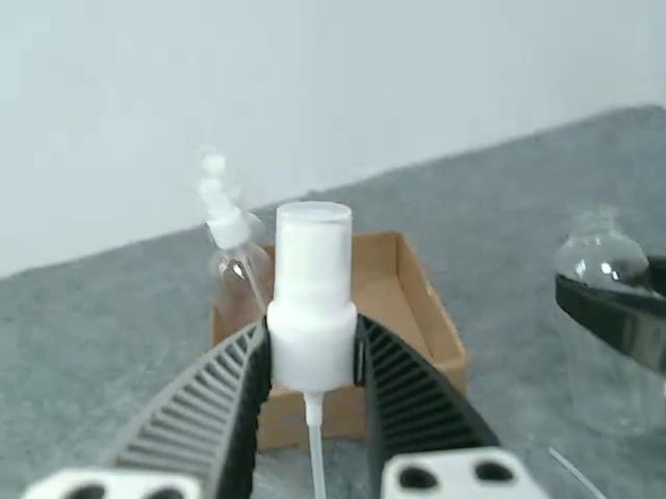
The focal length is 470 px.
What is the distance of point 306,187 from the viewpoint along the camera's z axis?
595 mm

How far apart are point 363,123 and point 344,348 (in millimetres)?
475

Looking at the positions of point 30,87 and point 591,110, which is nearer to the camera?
point 30,87

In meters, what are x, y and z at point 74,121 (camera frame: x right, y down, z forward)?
(-0.259, -0.133, 0.476)

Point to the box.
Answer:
(436, 317)

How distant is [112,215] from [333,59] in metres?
0.304

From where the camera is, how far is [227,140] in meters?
0.526

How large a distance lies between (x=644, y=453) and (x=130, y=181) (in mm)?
512

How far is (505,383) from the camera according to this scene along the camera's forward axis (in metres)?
0.304

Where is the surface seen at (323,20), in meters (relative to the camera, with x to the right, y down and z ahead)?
(-0.008, -0.239, 0.485)

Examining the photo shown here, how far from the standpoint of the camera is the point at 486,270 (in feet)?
1.317

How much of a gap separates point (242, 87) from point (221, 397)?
18.13 inches

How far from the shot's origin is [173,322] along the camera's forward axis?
0.424 metres

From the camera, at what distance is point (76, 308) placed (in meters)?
0.451

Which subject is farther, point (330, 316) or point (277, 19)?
point (277, 19)

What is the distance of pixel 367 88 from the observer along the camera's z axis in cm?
53.6

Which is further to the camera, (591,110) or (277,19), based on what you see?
(591,110)

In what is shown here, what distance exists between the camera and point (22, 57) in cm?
43.6
